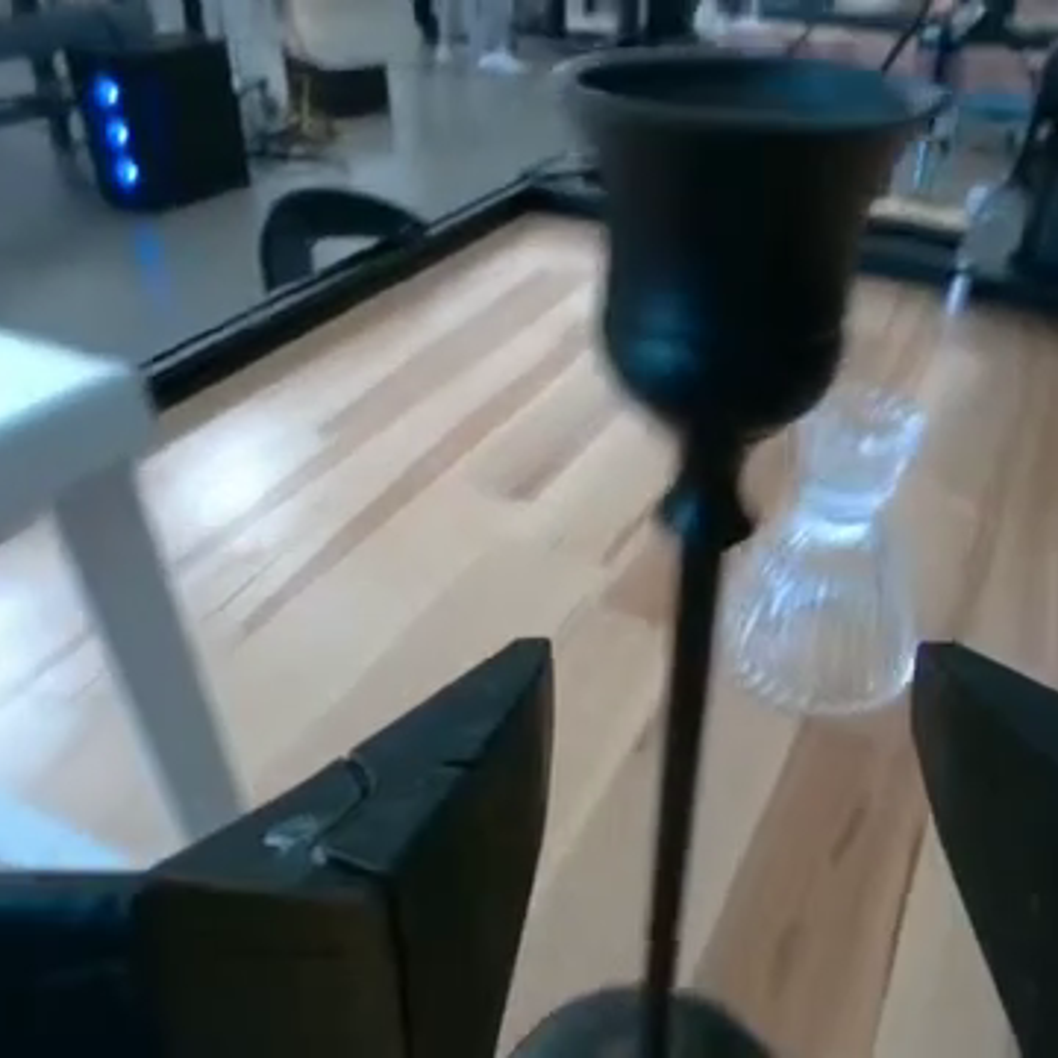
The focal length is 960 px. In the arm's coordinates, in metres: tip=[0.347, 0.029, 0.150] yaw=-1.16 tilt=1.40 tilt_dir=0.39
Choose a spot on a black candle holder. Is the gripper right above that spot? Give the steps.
Black candle holder: at (721, 265)
Spot straight below the gripper: (741, 702)
Gap right in the picture: about -0.010 m
Gap up in the picture: about -0.008 m (measured parallel to the ground, though from here the point appears above the landing spot)
Picture right, in the arm's axes = (cos(yaw), sin(yaw)) = (cos(-1.16), sin(-1.16)) = (0.399, -0.917)
Picture up, in the arm's axes = (-sin(yaw), cos(yaw)) = (0.917, 0.399)
Move = gap right * picture right + gap up * picture up = -0.010 * (0.399, -0.917) + (-0.008) * (0.917, 0.399) = (-0.011, 0.006) m
New position = tip + move = (0.347, 0.029) + (-0.011, 0.006) = (0.336, 0.035) m
Distance to move = sqrt((-0.011)^2 + 0.006^2) = 0.013 m
Lined up (within 0.02 m)? 0.013 < 0.02, so yes
